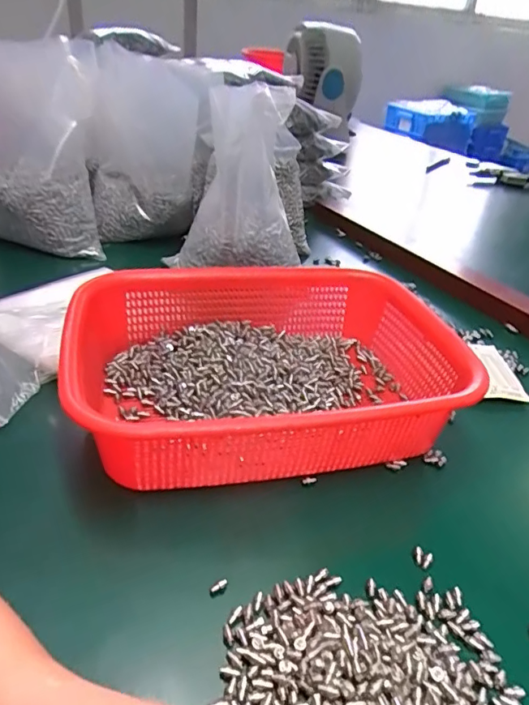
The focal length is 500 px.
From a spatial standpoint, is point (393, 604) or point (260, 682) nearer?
point (260, 682)

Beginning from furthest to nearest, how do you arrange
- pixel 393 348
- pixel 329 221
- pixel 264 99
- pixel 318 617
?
pixel 329 221, pixel 393 348, pixel 264 99, pixel 318 617

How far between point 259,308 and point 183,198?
0.824ft

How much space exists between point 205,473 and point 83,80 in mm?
500

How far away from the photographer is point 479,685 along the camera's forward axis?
244 millimetres

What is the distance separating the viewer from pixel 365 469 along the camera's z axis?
0.359m

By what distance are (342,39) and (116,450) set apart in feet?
3.414

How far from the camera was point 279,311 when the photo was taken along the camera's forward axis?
0.477 metres

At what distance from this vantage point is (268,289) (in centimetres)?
46.2

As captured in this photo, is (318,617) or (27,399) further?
(27,399)

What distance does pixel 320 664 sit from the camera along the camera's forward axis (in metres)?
0.240

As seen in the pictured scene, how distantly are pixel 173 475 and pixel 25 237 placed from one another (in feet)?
1.448

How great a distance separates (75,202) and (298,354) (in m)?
0.353

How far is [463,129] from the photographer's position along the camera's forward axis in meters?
2.446

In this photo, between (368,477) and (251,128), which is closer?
(368,477)

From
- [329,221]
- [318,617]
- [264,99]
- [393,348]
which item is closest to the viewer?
[318,617]

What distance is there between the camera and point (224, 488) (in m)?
0.334

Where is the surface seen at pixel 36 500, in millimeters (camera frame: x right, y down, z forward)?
(-151, 98, 332)

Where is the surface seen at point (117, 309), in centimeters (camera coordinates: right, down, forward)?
(-12.6, -3.7, 42.8)

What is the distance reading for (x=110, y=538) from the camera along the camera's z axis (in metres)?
0.330

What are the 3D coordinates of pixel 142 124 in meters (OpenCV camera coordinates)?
(-0.209, -0.391, 0.856)

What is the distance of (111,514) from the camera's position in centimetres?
33.5

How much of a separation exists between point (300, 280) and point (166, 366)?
0.149 metres
